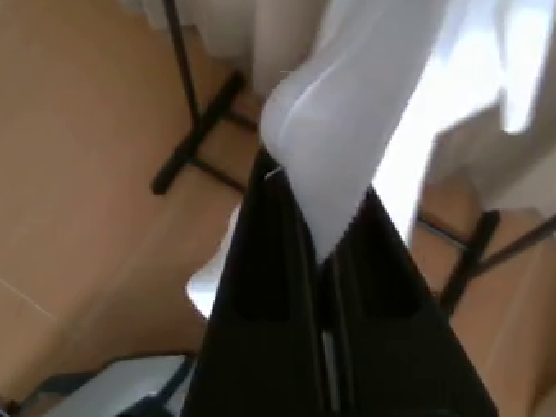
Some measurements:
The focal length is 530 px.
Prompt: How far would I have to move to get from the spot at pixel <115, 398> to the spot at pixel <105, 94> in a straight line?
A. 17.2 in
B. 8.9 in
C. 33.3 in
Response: C

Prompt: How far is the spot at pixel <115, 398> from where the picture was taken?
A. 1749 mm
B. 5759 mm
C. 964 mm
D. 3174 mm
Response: C

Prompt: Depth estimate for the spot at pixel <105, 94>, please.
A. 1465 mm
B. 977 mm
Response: A

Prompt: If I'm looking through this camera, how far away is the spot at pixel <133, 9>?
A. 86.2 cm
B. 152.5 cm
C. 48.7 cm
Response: B

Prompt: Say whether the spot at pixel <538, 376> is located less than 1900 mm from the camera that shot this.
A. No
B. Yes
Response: B

